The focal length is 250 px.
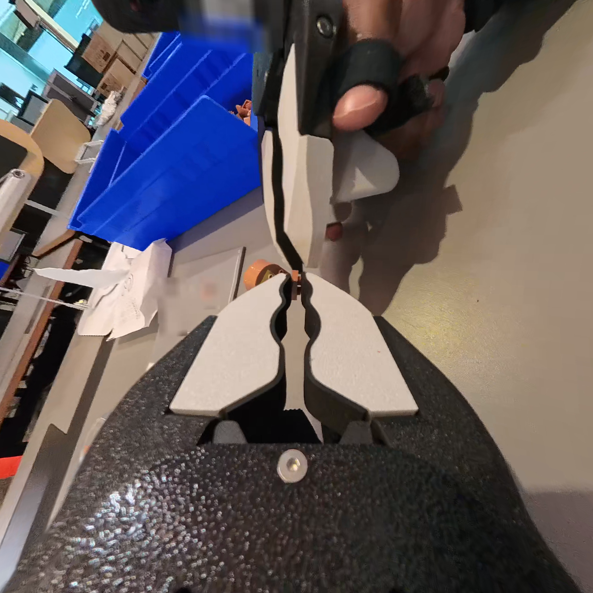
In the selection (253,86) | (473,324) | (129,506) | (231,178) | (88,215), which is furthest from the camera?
(88,215)

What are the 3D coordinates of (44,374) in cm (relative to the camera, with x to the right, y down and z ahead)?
(-132.0, 40.7, 130.4)

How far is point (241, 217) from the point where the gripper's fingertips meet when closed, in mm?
186

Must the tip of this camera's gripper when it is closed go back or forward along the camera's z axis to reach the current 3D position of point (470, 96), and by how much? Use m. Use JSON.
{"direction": "forward", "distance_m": 0.040}

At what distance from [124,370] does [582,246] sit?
43.5cm

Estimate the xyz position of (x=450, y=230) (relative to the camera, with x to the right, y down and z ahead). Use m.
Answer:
(0.098, -0.042, 0.158)

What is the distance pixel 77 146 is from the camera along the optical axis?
1519 mm

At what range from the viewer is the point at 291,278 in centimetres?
13.2

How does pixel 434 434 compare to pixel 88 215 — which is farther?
pixel 88 215

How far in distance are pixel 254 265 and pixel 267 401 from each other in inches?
5.88

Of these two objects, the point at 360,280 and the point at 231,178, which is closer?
the point at 360,280

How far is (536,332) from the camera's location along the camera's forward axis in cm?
12.0

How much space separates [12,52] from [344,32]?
7.977m

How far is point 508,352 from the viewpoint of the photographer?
0.403ft

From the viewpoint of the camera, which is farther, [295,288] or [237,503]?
[295,288]

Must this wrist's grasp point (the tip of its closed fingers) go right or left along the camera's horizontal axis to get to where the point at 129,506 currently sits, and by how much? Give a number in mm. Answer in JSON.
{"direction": "left", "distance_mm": 28}

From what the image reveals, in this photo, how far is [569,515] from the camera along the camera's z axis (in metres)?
0.096

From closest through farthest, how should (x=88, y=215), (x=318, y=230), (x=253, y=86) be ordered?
(x=318, y=230)
(x=253, y=86)
(x=88, y=215)

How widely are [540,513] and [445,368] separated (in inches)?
2.44

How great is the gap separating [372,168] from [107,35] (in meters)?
2.880

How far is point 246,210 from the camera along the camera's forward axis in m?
0.295

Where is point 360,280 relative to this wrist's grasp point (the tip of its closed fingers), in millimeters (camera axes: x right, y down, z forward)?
(48, -1, 39)

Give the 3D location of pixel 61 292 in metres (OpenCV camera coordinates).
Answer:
(-1.255, -0.024, 1.331)

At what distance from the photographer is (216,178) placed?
0.278m

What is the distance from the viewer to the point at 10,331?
1.474 m

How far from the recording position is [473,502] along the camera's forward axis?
4.5 cm

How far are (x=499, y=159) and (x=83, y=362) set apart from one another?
1.883ft
